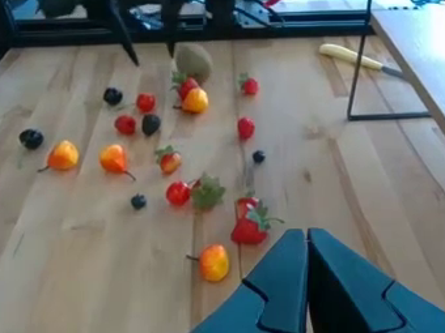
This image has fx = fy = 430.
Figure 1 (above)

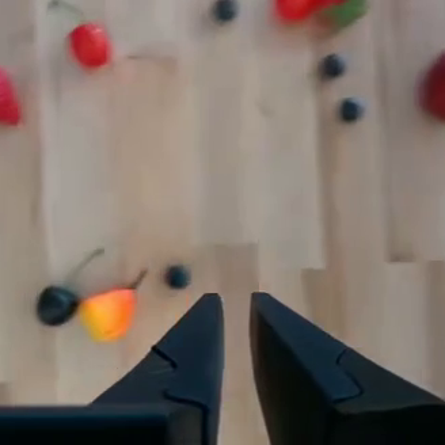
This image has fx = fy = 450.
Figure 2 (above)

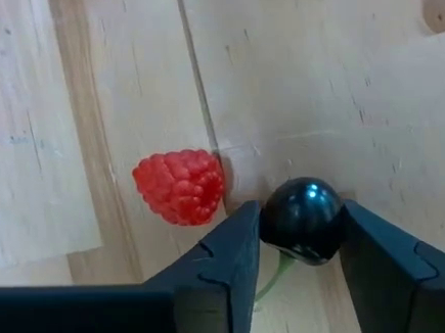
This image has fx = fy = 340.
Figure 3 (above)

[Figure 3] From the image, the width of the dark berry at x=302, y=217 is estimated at 0.9 inches.
